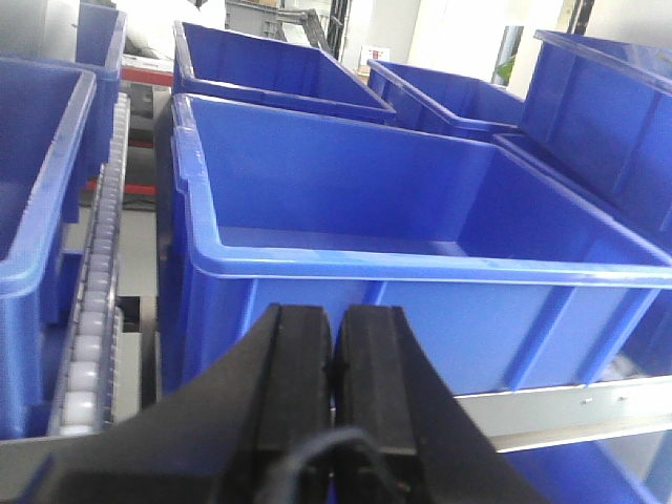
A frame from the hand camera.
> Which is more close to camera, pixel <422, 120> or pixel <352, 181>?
Pixel <352, 181>
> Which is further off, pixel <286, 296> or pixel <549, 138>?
Pixel <549, 138>
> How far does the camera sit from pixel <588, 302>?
50.7 cm
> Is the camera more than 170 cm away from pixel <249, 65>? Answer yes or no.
No
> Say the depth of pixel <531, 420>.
57.8 cm
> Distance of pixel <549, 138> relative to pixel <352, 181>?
38.1 cm
